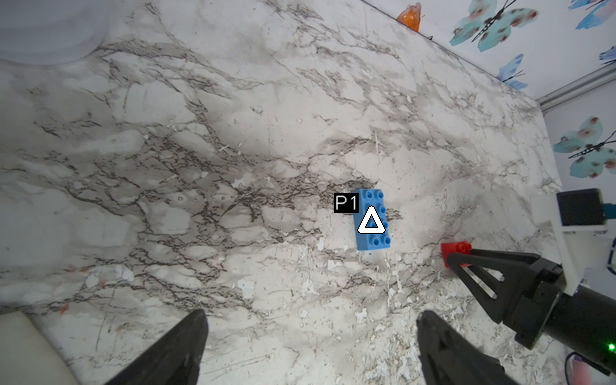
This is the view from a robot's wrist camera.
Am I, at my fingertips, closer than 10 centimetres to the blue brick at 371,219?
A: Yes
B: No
B
